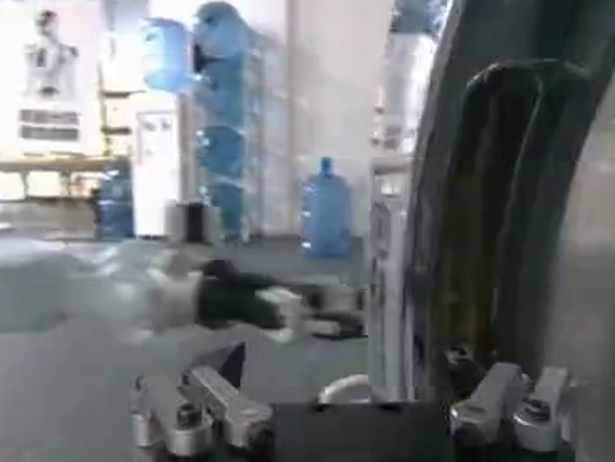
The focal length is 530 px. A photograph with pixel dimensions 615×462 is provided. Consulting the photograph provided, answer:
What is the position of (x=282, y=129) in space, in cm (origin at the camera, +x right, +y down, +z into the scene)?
(-13.5, -55.8, 292.9)

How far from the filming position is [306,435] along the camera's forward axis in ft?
0.467

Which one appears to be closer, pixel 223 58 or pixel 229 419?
pixel 229 419

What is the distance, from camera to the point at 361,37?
2.773 meters

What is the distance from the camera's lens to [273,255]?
254.3 cm

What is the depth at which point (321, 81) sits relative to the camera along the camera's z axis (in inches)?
112.31

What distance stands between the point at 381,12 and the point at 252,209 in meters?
1.248

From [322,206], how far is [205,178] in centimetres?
76.4

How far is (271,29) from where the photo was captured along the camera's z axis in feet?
9.391

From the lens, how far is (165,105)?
2578mm

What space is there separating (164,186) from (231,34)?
89.7 centimetres

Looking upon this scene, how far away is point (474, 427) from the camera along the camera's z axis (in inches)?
5.29

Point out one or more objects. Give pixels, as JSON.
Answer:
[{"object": "chrome ring", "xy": [446, 166]}]

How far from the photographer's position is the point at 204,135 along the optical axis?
2.870 metres

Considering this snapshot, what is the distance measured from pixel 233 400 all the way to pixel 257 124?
2.891 metres

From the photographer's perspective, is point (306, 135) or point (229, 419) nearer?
point (229, 419)

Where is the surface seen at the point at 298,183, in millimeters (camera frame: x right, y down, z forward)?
(-47, -261, 2949)
